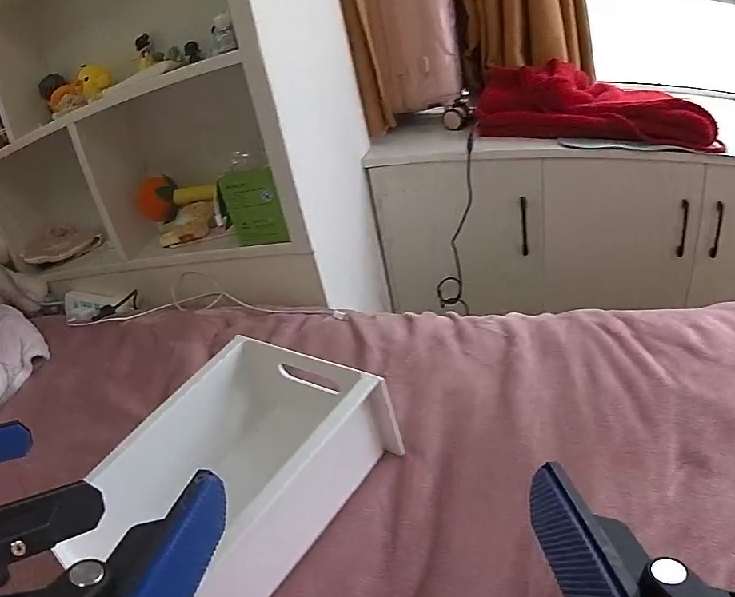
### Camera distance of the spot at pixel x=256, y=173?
679 millimetres.

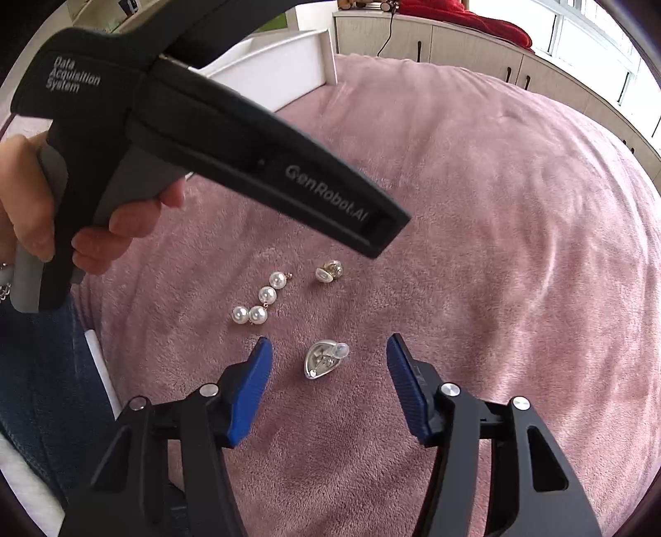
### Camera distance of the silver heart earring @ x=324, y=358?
138 millimetres.

